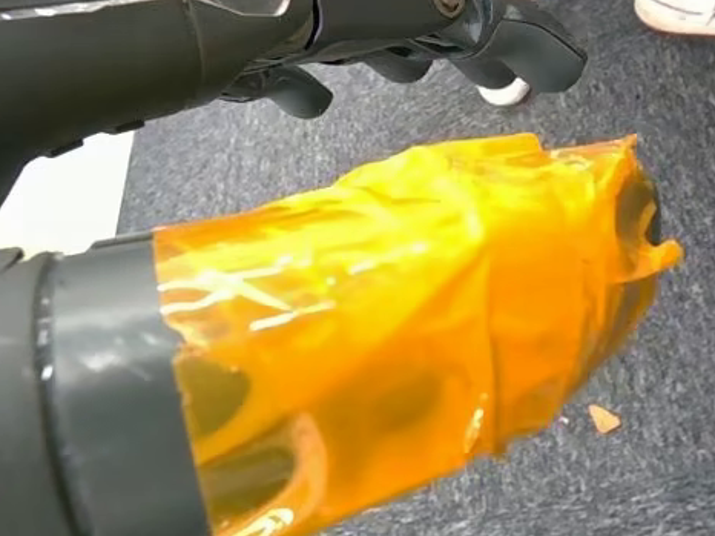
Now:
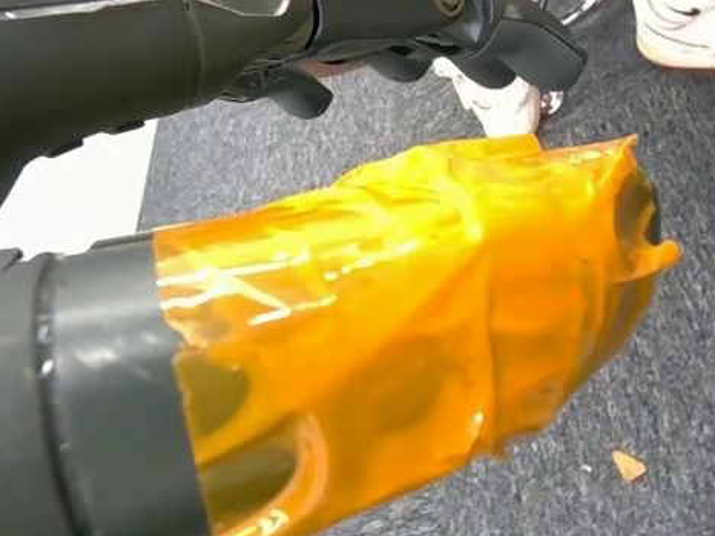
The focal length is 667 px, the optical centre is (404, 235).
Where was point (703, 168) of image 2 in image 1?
[692, 133]
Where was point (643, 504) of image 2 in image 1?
[615, 455]
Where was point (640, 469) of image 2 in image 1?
[615, 422]
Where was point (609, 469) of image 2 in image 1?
[585, 421]
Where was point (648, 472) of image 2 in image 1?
[621, 425]
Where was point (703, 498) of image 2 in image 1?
[672, 451]
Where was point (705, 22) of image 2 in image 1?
out of view
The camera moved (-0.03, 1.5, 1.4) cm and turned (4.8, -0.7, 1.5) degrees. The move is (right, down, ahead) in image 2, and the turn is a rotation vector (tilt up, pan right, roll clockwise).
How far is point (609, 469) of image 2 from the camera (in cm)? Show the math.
Same point in image 1: (585, 421)
Lens distortion: small
Corrected for the turn = (585, 421) rotated by (-4.8, 0.7, -1.5) degrees = (605, 478)
Disparity in y = 478 - 469 = 9 px, too small to triangulate
Depth ≈ 66.3 cm
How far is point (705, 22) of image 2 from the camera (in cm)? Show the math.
Same point in image 1: out of view, so can't triangulate
Depth ≈ 68.2 cm
